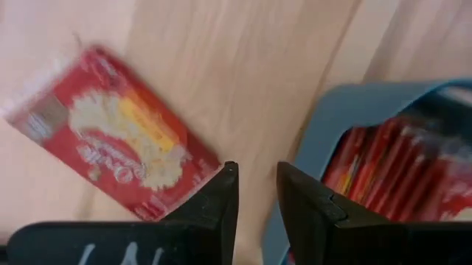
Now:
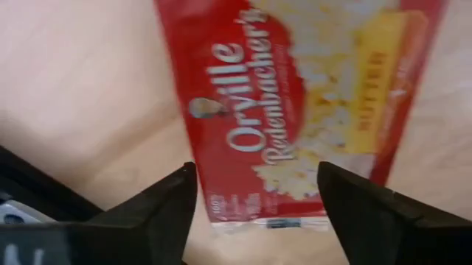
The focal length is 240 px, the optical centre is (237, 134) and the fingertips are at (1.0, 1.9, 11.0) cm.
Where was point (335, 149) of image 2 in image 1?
[160, 152]
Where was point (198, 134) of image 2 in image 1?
[104, 186]
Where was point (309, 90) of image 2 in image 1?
[124, 139]
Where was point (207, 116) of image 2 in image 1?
[99, 176]
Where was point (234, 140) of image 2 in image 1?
[119, 178]
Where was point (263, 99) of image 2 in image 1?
[109, 153]
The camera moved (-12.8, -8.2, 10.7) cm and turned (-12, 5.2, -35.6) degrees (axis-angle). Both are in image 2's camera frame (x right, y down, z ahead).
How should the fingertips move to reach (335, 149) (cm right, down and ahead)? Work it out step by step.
Match in image 1: (160, 152)
Lens distortion: small
Without the rotation = (160, 152) rotated by (12, -5.2, 35.6) degrees = (154, 46)
Shift in x = 154 - 335 = -181 px
Pixels from centre = 154 - 237 = -83 px
Depth = (focal length × move right - pixels from centre × move ahead) / shift = (240 × (-12.8) - (-83) × 10.7) / (-181) = (-3072 - (-888.1)) / (-181) = -2183.9 / (-181) = 12.1 cm
Right of the camera = (x - centre x) × depth / focal length = (335 - 237) × 12.1 / 240 = 4.9 cm
Down from the camera = (y - centre y) × depth / focal length = (149 - 134) × 12.1 / 240 = 0.8 cm
Offset = (right, down, depth) - fingertips = (4.9, 0.8, 12.1) - (1.0, 1.9, 11.0) = (3.9, -1.1, 1.1) cm
Between the fingers? maybe
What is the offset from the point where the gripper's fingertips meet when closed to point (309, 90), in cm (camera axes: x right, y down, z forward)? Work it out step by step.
Match in image 1: (124, 139)
Lens distortion: small
Without the rotation = (124, 139) rotated by (12, -5.2, 35.6) degrees = (127, 9)
Shift in x = 127 - 309 = -182 px
Pixels from centre = 127 - 237 = -110 px
Depth = (focal length × move right - pixels from centre × move ahead) / shift = (240 × (-12.8) - (-110) × 10.7) / (-182) = (-3072 - (-1177)) / (-182) = -1895 / (-182) = 10.4 cm
Right of the camera = (x - centre x) × depth / focal length = (309 - 237) × 10.4 / 240 = 3.1 cm
Down from the camera = (y - centre y) × depth / focal length = (90 - 134) × 10.4 / 240 = -1.9 cm
Offset = (right, down, depth) - fingertips = (3.1, -1.9, 10.4) - (1.0, 1.9, 11.0) = (2.1, -3.8, -0.6) cm
Between the fingers? no
